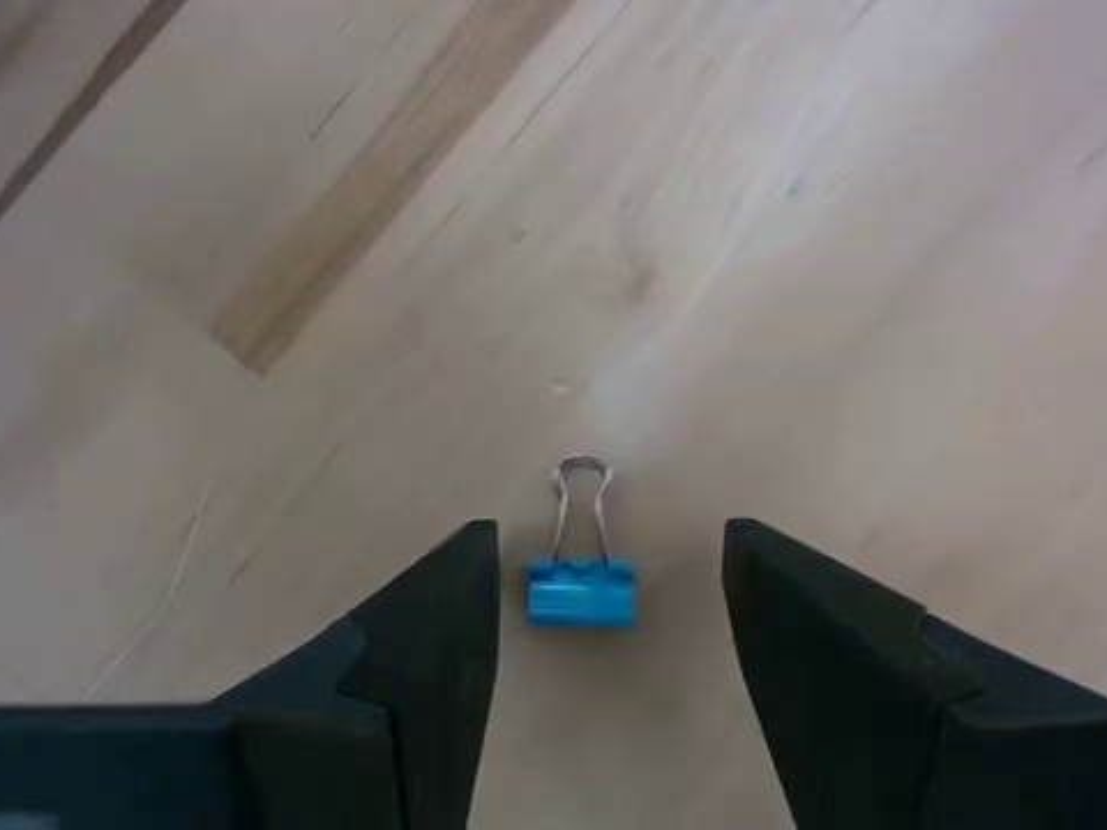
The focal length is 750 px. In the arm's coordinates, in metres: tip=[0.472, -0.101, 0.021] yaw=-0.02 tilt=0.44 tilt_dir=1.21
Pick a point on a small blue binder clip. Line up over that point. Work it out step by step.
Small blue binder clip: pixel (582, 591)
Spot straight below the gripper: (601, 546)
Offset right in the picture: about -0.004 m
Offset up in the picture: about -0.006 m
Picture right, in the arm's axes = (cos(yaw), sin(yaw)) = (cos(-0.02), sin(-0.02)) = (1.000, -0.020)
Picture up, in the arm's axes = (-sin(yaw), cos(yaw)) = (0.020, 1.000)
Move = offset right * picture right + offset up * picture up = -0.004 * (1.000, -0.020) + (-0.006) * (0.020, 1.000) = (-0.004, -0.006) m
New position = tip + move = (0.472, -0.101) + (-0.004, -0.006) = (0.468, -0.107) m
Length of the move = sqrt((-0.004)^2 + (-0.006)^2) = 0.007 m
Lined up to begin with (within 0.02 m)? 0.007 < 0.02, so yes
